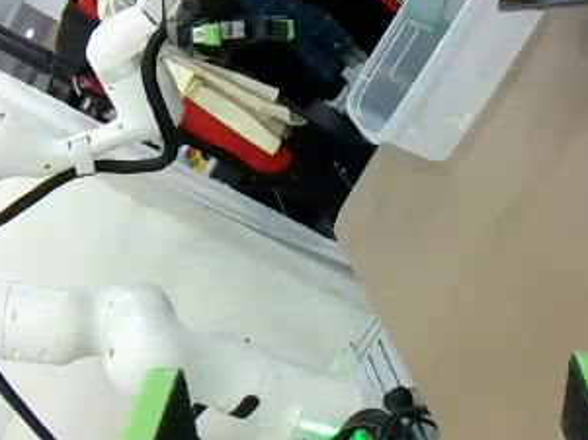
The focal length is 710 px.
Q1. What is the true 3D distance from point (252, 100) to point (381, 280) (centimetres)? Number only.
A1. 128.4

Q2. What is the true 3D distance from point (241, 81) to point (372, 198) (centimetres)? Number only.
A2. 112.2

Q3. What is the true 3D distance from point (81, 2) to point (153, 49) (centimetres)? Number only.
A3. 127.9

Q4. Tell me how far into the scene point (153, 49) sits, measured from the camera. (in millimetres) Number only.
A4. 881

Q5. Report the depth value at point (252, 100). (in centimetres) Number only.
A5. 206.9

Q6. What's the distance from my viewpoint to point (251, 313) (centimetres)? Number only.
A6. 215.1

